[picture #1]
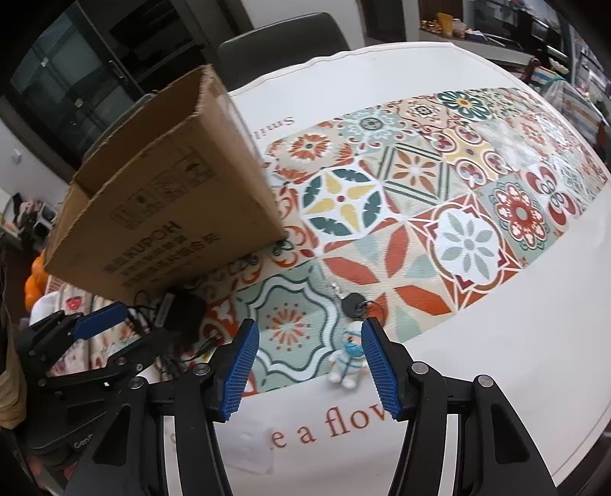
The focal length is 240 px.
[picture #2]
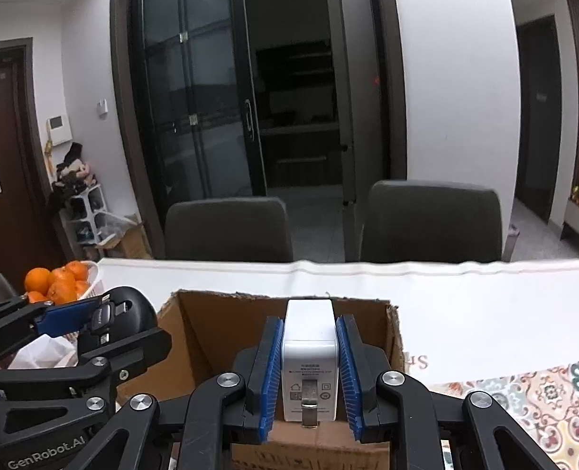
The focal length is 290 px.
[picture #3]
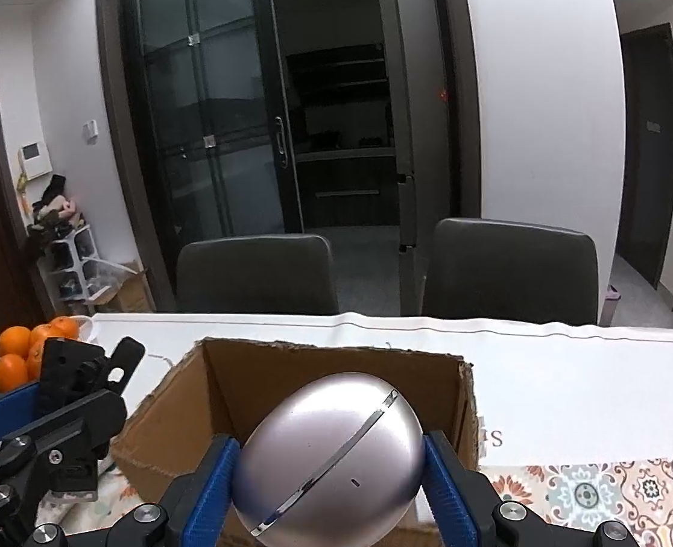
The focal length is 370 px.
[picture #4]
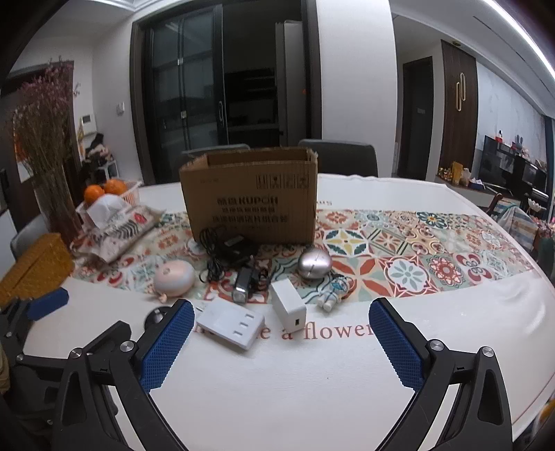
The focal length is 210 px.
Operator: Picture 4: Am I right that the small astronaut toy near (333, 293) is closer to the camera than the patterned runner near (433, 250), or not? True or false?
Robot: true
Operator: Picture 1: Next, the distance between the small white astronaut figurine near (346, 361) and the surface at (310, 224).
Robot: 5.2 inches
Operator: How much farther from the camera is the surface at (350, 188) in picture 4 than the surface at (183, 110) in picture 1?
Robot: 17.9 inches
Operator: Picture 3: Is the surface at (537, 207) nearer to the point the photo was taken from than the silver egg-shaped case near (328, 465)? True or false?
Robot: false
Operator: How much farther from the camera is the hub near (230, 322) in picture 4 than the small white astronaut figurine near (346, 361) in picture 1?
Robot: 3.0 inches
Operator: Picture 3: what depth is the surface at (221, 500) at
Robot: 3.2 inches
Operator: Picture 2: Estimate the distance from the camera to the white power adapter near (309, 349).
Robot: 3.9 inches
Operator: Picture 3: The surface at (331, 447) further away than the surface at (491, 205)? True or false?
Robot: false
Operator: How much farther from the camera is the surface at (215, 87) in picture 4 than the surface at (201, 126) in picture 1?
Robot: 47.0 inches
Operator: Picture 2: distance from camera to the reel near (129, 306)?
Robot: 5.5 inches
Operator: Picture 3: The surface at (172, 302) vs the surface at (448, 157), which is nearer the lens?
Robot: the surface at (448, 157)
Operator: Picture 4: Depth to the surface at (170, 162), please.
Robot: 65.4 inches
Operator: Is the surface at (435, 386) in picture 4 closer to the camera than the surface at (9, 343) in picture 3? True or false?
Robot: true
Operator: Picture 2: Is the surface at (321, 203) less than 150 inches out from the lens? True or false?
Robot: true
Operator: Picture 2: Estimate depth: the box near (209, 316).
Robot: 12.0 inches
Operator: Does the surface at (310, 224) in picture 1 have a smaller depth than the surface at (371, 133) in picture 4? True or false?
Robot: true
